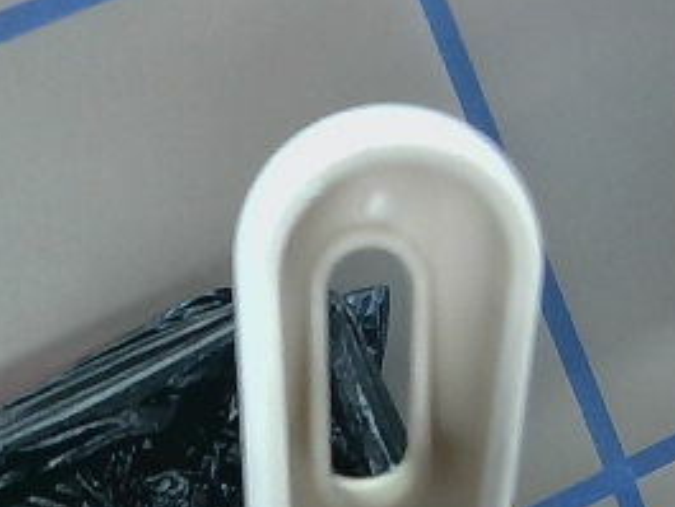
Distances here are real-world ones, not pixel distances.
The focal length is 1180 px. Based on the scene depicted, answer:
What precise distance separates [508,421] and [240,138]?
0.301 meters

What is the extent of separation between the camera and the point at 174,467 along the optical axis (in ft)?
1.299

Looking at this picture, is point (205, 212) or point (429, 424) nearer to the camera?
point (429, 424)

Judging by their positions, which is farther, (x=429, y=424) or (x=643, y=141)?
(x=643, y=141)

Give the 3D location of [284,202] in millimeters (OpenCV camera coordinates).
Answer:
(-6, -5, 125)

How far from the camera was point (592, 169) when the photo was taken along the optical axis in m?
0.457

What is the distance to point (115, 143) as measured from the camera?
41.2cm

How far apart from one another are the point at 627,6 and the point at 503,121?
0.069 m

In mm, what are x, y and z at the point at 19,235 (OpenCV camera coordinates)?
(-109, -6, 401)

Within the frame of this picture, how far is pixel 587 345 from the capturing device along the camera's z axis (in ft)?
1.483

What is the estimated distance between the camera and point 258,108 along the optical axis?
42.7cm

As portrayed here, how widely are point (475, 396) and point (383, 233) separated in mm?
22

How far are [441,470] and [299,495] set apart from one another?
18 millimetres

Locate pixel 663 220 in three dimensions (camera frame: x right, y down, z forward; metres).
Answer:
(0.125, -0.012, 0.464)

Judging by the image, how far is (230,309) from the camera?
1.326 feet

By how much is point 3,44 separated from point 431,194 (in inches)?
12.15

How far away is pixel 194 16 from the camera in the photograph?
0.422 m

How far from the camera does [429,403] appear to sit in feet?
0.466

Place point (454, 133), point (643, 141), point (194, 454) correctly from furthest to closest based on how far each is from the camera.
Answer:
point (643, 141), point (194, 454), point (454, 133)

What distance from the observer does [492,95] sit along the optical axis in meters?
0.450

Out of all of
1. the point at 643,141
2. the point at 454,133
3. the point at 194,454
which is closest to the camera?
the point at 454,133

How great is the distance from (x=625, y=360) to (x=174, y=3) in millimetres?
214
